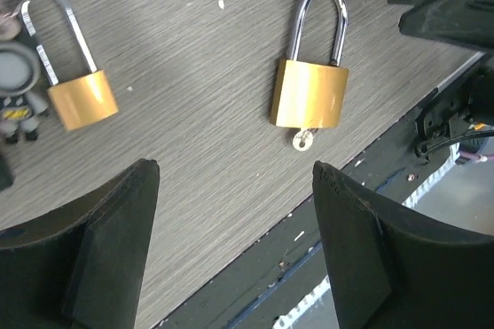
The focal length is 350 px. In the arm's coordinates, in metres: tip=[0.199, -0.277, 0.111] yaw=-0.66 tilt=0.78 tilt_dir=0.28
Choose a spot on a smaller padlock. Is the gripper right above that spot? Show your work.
Smaller padlock: at (76, 95)
Going straight down, the gripper lands at: (163, 118)
Gap right in the image ~ -0.052 m
Gap up in the image ~ 0.023 m
Image right, in the arm's axes = (cos(yaw), sin(yaw)) = (cos(-0.66), sin(-0.66)) = (0.790, -0.613)
Image up, in the arm's axes = (-sin(yaw), cos(yaw)) = (0.613, 0.790)
Move = gap right * image right + gap up * image up = -0.052 * (0.790, -0.613) + 0.023 * (0.613, 0.790) = (-0.027, 0.050) m
Goal = tip + move = (0.199, -0.277) + (-0.027, 0.050) = (0.172, -0.227) m
Distance to move = sqrt((-0.027)**2 + 0.050**2) = 0.057 m
Lined up (within 0.02 m)? 0.057 >= 0.02, so no
